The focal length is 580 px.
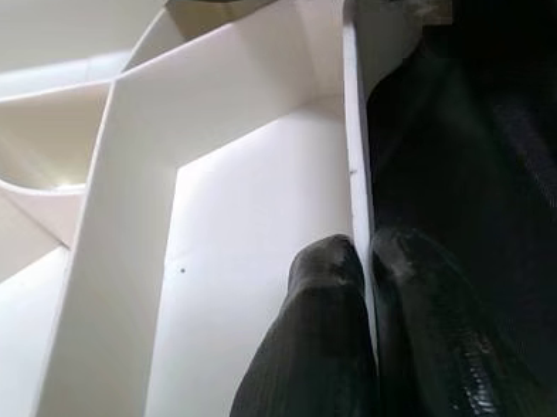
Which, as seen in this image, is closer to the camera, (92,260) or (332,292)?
(332,292)

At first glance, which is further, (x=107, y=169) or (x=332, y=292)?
(x=107, y=169)

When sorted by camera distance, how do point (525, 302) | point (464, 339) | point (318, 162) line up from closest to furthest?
point (464, 339), point (525, 302), point (318, 162)

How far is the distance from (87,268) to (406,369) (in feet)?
0.251

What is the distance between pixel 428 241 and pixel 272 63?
0.084 meters

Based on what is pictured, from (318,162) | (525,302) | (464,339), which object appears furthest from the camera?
(318,162)

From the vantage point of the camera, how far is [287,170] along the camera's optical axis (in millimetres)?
153

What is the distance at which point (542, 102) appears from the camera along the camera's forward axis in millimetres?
136

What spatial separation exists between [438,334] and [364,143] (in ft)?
0.222

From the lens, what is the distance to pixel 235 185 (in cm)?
15.7

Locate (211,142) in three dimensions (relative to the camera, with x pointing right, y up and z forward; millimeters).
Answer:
(-19, 19, 165)

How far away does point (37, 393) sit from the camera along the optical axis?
3.85 inches

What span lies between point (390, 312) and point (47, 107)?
0.389 feet

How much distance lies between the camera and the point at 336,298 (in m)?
0.072

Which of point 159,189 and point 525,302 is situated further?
point 159,189

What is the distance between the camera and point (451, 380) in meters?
0.059

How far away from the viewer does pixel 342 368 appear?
63mm

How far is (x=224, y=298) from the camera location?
5.41 inches

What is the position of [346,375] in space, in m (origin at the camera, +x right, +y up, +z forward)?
(0.007, -0.018, 0.062)

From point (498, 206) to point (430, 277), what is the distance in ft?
0.203

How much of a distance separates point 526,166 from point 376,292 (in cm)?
6.8

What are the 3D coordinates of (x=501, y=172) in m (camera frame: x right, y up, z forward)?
(0.051, 0.008, 0.130)

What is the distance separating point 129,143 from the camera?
0.145 metres
